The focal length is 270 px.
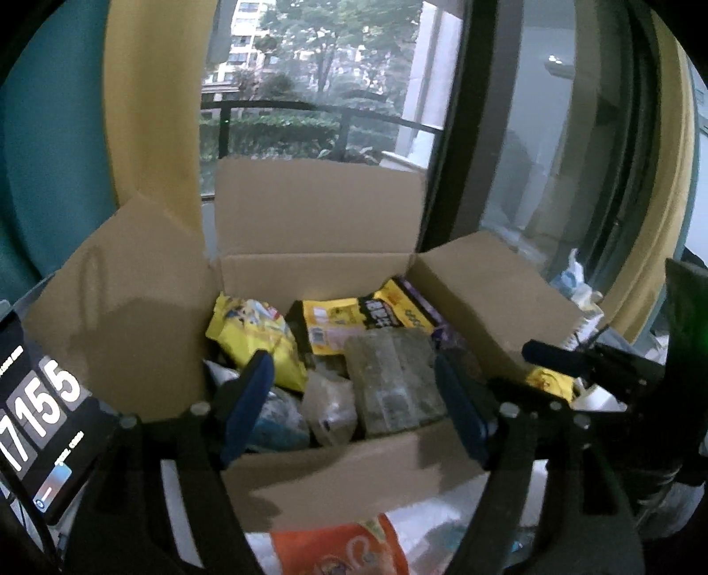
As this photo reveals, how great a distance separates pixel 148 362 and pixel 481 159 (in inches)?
16.38

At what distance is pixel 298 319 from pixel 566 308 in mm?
320

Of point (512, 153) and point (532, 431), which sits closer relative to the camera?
point (532, 431)

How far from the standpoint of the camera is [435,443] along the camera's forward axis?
0.505 ft

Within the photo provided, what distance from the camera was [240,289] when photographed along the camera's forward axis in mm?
314

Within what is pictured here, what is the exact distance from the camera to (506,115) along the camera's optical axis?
27.8 cm

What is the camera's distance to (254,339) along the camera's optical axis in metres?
0.229

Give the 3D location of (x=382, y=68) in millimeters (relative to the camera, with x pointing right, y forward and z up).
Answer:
(41, 275, 289)

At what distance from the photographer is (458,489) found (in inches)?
8.41

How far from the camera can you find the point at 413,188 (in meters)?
0.329

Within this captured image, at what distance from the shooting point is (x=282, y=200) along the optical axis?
28.6 centimetres

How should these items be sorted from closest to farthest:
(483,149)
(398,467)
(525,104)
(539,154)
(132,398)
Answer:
(132,398), (398,467), (483,149), (525,104), (539,154)

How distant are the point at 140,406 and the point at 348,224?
0.929ft

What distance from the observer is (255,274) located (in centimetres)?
31.1

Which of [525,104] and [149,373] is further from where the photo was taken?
[525,104]

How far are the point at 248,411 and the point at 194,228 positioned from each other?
0.779 ft

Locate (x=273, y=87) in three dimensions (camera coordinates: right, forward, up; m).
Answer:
(-0.102, 0.274, 0.258)

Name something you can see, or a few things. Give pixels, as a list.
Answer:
- orange packet (340, 549)
